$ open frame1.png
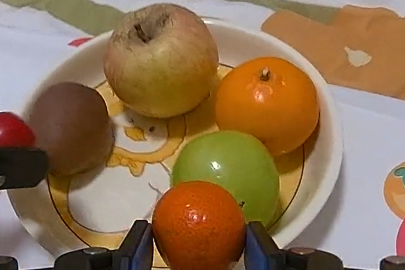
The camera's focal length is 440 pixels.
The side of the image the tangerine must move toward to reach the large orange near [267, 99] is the right.
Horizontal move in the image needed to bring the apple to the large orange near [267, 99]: right.
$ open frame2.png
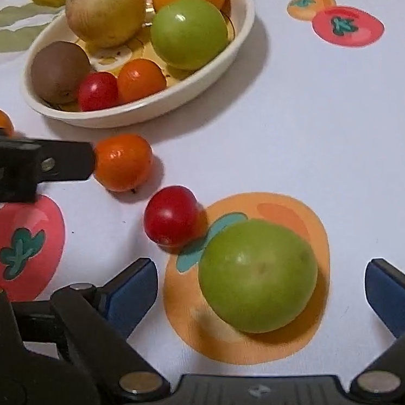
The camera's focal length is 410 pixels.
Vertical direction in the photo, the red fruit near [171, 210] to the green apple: up.
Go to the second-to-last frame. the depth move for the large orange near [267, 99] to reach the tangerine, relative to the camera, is closer
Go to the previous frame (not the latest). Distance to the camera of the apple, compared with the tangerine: farther.
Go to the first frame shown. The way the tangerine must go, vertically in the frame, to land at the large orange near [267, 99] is up.
